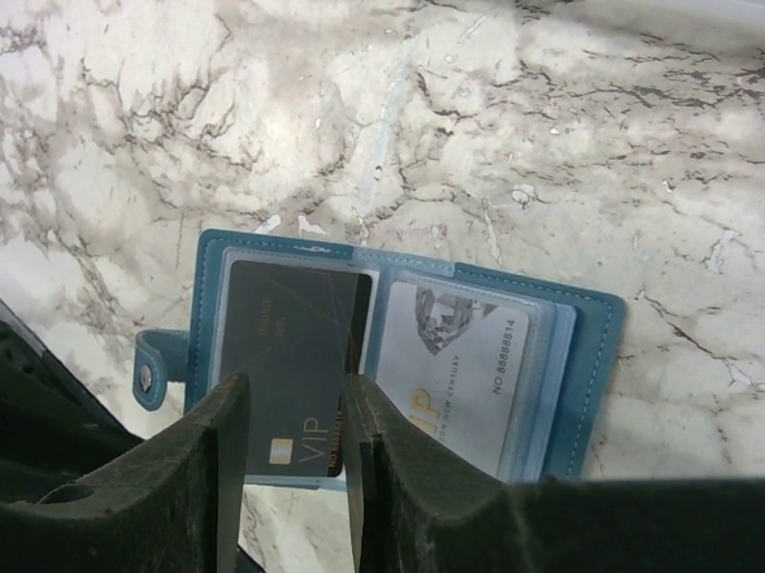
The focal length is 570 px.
Right now, the silver-grey card at pixel (456, 377) is 68 mm from the gripper tips.
The along-axis distance from the fingertips to the black card at pixel (294, 312) works out to 55 mm.
Relative to the jaws, the side-to-side position of the holder at pixel (592, 365) is 89 mm to the right.
Along where the gripper points, the separation between its tips and the holder at pixel (592, 365) is 15 mm.
Measured left/right from the fingertips, the black card at pixel (294, 312) sits 3 mm to the left.
